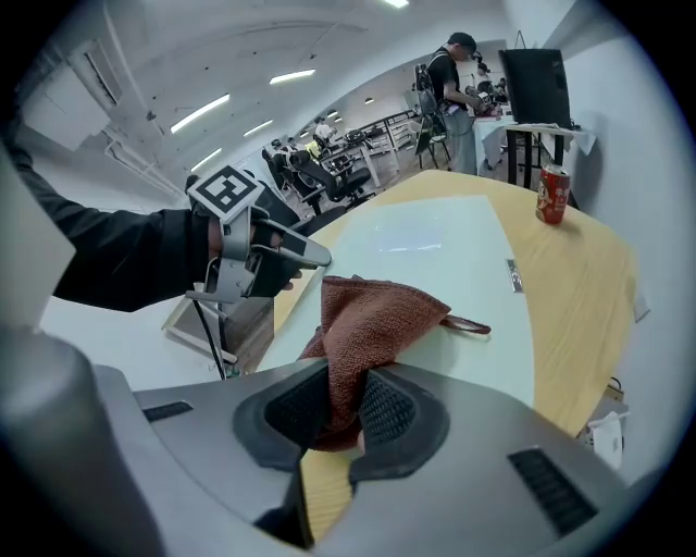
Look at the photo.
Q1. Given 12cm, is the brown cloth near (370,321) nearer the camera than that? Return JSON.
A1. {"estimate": true}

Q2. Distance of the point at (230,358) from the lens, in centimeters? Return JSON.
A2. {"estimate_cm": 126.5}

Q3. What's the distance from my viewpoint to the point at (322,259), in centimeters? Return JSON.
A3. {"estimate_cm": 22.6}

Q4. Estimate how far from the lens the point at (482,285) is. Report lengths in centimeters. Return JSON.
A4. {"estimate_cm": 11.8}

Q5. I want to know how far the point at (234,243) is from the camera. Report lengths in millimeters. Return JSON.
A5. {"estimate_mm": 152}

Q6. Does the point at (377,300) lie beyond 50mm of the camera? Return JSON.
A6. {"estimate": true}

